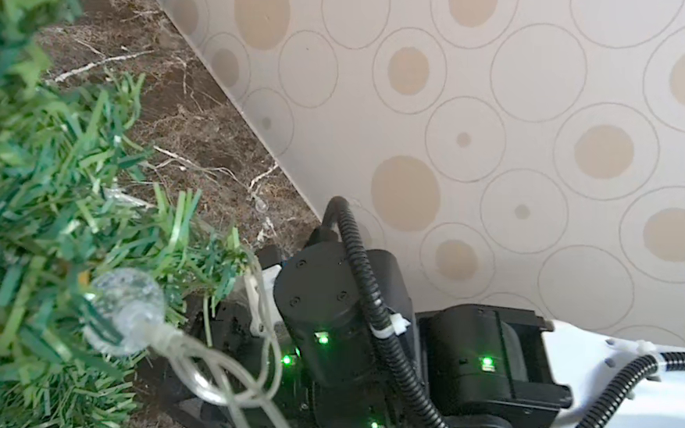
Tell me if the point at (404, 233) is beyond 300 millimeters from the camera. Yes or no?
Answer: yes
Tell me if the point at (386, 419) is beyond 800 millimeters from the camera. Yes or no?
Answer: no
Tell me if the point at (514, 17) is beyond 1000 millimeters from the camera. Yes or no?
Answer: no
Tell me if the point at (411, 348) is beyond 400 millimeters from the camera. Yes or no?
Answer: no
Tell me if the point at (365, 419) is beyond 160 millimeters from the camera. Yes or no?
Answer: yes
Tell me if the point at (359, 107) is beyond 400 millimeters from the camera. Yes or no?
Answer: yes
